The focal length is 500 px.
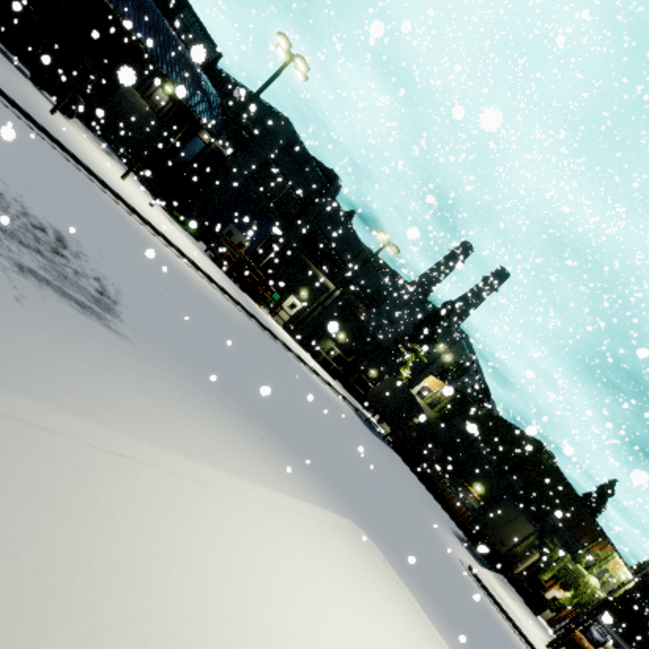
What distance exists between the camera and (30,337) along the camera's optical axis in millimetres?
5897

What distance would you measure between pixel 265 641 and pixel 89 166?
1832cm

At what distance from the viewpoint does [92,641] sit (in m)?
2.93

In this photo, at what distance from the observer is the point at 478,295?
81575mm

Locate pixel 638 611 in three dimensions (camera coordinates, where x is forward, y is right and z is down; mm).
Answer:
(72512, 43798, 40825)

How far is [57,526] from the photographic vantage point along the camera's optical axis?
136 inches

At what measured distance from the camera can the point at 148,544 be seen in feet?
14.0

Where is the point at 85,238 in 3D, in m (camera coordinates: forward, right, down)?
(11.68, -5.69, -2.01)

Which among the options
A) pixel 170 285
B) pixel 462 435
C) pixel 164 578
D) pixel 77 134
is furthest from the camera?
pixel 462 435

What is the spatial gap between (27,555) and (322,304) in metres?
35.6

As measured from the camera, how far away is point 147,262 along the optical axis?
15.7 metres

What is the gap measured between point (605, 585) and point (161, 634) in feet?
158

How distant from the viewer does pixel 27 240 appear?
8.38 m

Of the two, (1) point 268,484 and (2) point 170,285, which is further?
(2) point 170,285

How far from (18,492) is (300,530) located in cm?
542

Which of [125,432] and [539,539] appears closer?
[125,432]

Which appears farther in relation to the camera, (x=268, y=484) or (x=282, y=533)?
(x=268, y=484)

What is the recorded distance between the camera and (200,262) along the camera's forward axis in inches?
1016

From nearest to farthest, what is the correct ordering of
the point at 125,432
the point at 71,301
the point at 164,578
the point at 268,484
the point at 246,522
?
the point at 164,578 < the point at 125,432 < the point at 246,522 < the point at 71,301 < the point at 268,484

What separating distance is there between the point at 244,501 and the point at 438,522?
26472 mm

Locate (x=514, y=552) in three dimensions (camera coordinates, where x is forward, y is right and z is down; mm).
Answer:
(32580, 12050, 14768)

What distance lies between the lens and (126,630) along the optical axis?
325 cm

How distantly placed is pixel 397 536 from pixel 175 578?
1341cm
